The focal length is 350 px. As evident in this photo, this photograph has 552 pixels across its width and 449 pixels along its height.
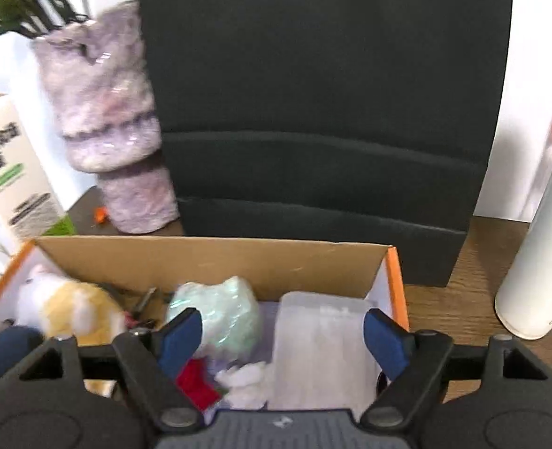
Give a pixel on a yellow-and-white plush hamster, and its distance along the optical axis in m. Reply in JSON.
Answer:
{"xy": [69, 306], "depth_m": 0.199}

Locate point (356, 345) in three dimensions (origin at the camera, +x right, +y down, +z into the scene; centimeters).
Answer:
(4.8, 7.3, 19.8)

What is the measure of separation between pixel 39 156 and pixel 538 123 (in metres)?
0.725

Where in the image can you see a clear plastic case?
(320, 353)

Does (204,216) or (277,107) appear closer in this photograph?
(277,107)

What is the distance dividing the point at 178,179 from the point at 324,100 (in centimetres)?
14.6

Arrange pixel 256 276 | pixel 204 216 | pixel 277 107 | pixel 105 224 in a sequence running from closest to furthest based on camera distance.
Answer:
pixel 277 107 < pixel 256 276 < pixel 204 216 < pixel 105 224

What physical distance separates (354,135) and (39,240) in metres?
0.296

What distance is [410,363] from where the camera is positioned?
0.075 meters

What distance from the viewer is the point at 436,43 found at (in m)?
0.172

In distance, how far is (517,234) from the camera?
0.323 metres

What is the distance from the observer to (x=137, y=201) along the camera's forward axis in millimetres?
351

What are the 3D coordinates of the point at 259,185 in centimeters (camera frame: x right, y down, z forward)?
(-1.3, -3.2, 28.5)

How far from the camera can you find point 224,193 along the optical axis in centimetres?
29.9

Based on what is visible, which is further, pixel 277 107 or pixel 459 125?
pixel 277 107

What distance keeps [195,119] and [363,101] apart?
12.8 cm

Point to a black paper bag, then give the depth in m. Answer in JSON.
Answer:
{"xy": [325, 81], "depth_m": 0.216}

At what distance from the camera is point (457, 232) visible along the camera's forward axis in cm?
24.7

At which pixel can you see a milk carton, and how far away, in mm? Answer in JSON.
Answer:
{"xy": [8, 170], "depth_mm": 267}

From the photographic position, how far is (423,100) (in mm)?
199

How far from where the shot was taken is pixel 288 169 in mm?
268
